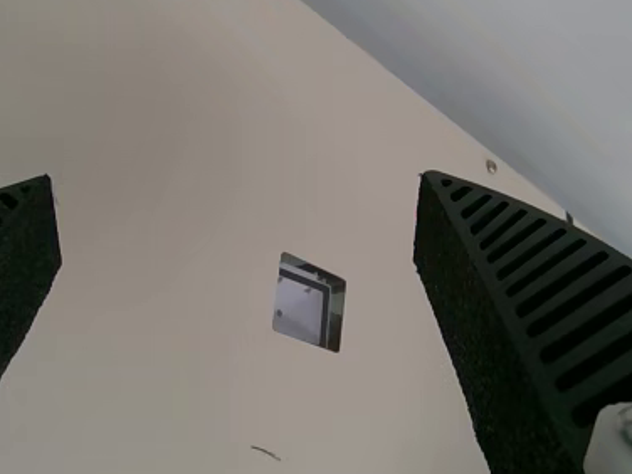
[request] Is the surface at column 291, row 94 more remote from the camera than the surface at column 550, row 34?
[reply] nope
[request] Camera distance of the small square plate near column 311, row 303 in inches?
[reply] 17.4 inches
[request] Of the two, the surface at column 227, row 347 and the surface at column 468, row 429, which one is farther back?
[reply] the surface at column 468, row 429
